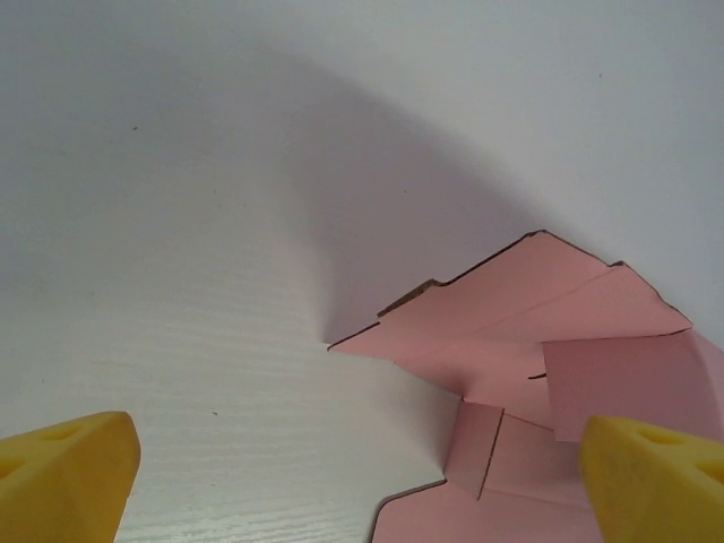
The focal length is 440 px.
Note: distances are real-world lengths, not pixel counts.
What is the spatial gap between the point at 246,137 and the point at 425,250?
0.097m

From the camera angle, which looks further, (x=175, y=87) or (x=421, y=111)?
(x=421, y=111)

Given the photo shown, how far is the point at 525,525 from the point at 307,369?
16.3 cm

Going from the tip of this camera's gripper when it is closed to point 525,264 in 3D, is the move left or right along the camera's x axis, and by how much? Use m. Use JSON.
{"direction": "right", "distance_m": 0.045}

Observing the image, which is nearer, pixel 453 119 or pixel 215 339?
pixel 215 339

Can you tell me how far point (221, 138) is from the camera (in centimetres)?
16.0

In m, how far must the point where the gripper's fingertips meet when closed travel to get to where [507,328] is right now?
0.084

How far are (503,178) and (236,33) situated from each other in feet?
0.507

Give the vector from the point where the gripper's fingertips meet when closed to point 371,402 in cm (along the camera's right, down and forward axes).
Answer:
(0.4, 2.3, 10.1)

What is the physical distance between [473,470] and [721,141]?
1.395ft

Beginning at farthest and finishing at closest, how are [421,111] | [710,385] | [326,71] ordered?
[421,111] → [326,71] → [710,385]

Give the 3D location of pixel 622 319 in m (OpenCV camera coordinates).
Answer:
(0.087, 0.016, 0.144)

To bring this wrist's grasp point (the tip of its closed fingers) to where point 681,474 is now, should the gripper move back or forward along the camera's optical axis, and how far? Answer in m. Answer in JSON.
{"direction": "back", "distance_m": 0.026}

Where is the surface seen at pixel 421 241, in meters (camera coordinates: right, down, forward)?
(0.030, -0.014, 0.211)

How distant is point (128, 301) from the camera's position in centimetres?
14.2

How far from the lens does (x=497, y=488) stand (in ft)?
0.756

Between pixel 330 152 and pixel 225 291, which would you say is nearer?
pixel 225 291

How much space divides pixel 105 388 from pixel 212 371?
3.3 cm

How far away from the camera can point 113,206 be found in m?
0.141

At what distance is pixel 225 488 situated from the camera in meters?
0.158

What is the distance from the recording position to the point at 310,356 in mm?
178

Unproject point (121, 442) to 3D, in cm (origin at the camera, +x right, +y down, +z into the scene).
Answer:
(-4.7, 3.4, 8.8)

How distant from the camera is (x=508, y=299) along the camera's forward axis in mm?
141

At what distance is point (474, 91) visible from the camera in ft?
0.766

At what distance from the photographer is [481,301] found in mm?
144

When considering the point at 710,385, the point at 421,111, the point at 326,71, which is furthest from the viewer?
the point at 421,111

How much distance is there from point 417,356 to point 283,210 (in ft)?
0.276
